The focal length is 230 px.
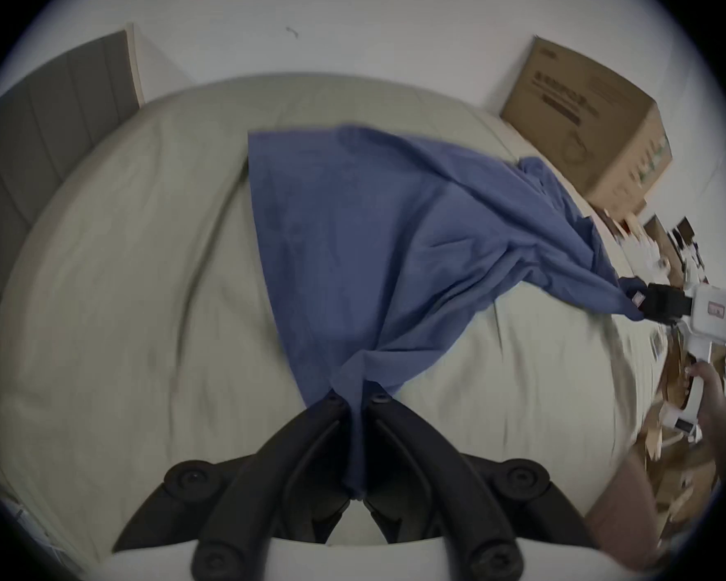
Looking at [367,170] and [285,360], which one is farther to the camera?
[367,170]

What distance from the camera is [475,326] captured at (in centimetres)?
17.5

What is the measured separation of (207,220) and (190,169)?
0.325 feet

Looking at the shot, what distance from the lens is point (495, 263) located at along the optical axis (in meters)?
0.21

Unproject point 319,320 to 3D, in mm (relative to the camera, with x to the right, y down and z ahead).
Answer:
(-29, 20, 151)

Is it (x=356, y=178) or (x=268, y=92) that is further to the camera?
(x=268, y=92)

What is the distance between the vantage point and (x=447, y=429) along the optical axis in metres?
0.13

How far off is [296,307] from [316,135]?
0.22m

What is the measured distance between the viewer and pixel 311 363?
136 mm

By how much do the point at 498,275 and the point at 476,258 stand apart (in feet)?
0.09

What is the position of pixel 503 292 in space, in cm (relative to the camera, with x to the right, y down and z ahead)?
(13.5, 0.2, 19.9)

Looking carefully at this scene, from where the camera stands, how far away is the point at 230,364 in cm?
11.6

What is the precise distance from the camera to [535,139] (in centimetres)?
62.2

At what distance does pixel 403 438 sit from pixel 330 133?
0.30 meters

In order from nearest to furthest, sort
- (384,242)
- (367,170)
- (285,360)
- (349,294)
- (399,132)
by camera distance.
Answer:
(285,360)
(349,294)
(384,242)
(367,170)
(399,132)

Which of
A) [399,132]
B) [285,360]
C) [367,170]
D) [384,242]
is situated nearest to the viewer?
[285,360]

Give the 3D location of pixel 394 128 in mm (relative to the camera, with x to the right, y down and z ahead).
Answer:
(52, -254, 308)

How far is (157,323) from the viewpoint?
11.3cm

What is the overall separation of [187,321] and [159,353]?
29mm

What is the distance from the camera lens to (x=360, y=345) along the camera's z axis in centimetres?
15.1

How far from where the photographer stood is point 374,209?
0.20 meters

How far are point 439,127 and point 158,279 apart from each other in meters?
0.48

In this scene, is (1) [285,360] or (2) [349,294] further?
(2) [349,294]
